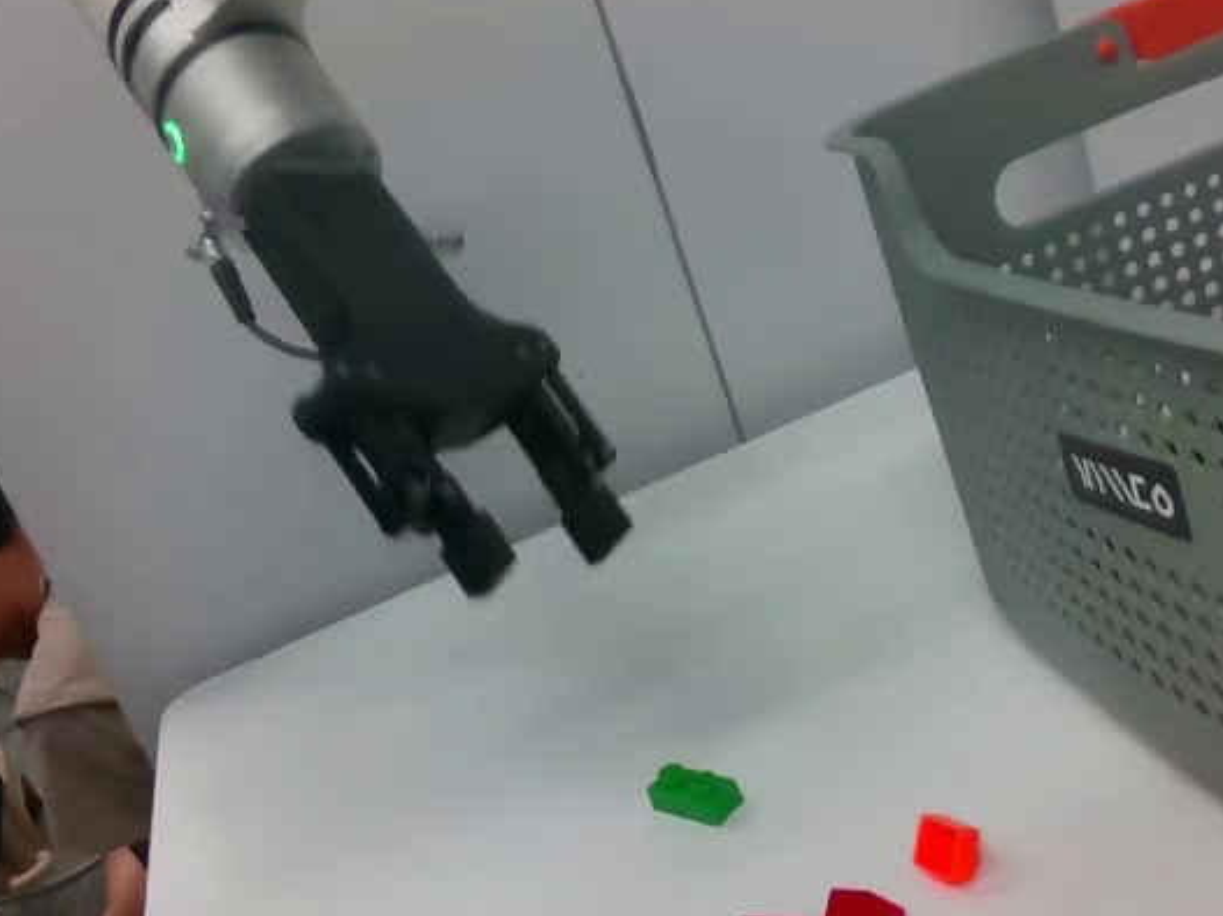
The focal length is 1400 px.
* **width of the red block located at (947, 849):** 19 mm.
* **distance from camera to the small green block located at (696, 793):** 501 mm.
